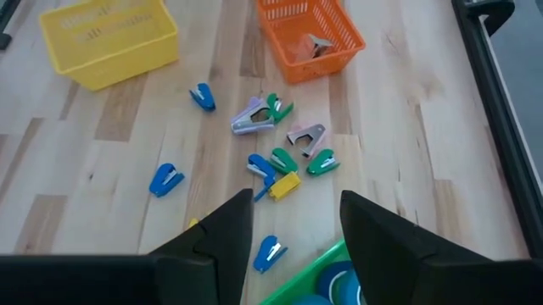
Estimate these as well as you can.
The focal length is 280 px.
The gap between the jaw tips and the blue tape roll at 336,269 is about 20.5 centimeters.
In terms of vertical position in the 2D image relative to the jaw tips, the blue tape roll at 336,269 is further down.
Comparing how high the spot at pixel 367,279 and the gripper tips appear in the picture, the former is lower.
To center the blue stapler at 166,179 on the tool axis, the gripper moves 13.4 centimeters to the left and 8.5 centimeters down.
